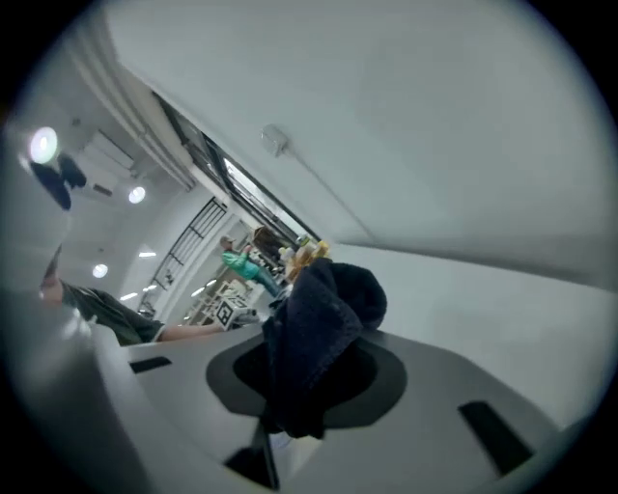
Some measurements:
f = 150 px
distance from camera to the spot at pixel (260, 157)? 0.587 metres or so.
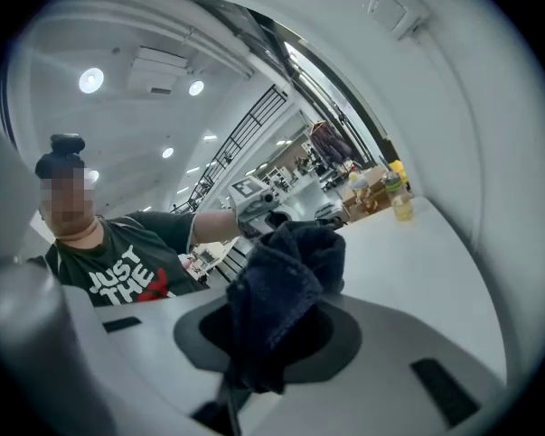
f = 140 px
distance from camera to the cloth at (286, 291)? 0.073 metres or so.
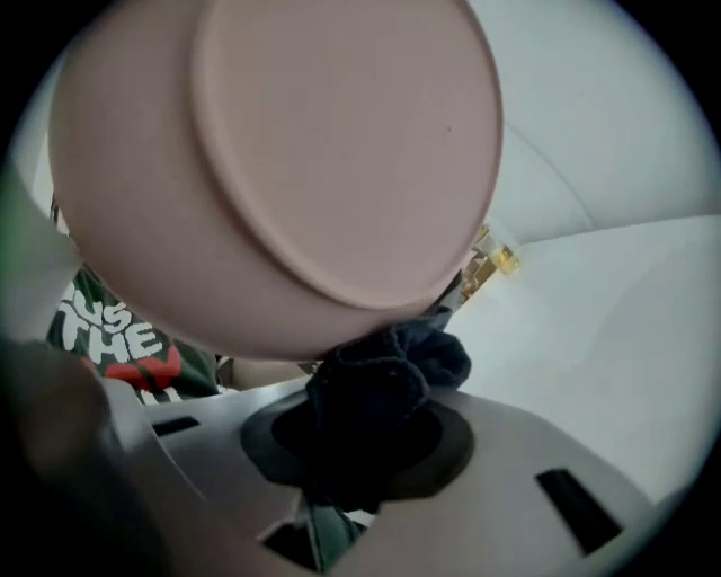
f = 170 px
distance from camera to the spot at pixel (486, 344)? 0.314 metres or so.
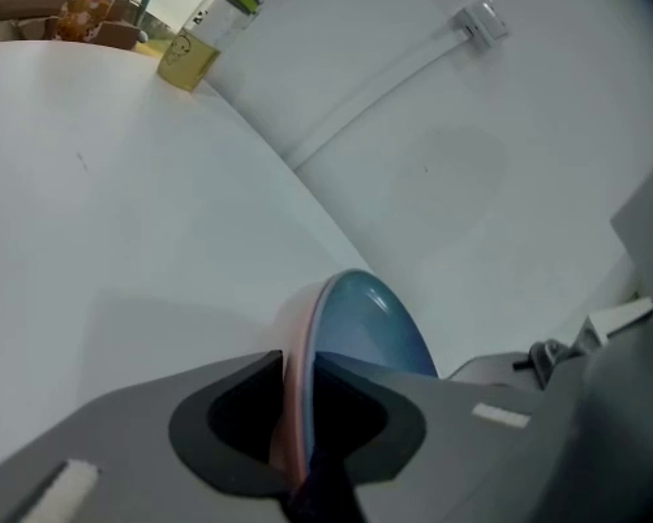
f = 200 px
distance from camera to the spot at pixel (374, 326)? 0.186 metres or so.
